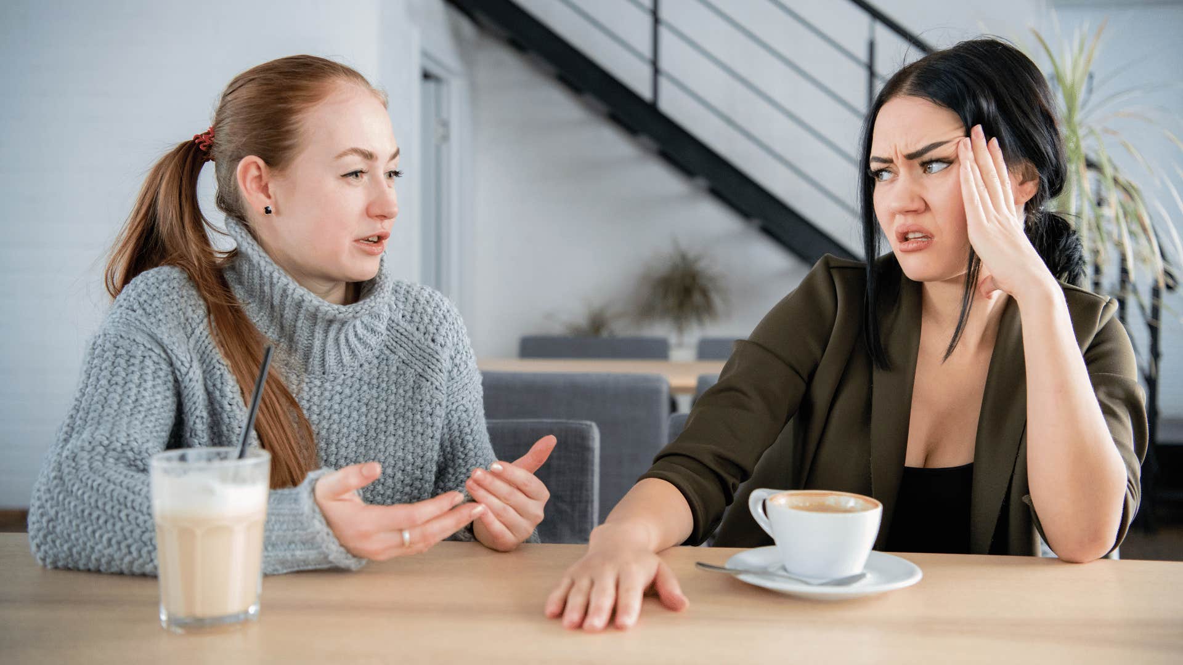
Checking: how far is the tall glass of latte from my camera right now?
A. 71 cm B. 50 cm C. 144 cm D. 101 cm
D
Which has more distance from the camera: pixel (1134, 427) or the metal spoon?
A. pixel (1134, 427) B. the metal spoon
A
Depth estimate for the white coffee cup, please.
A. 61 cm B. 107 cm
B
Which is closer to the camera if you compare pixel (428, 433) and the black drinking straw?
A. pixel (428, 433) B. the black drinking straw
B
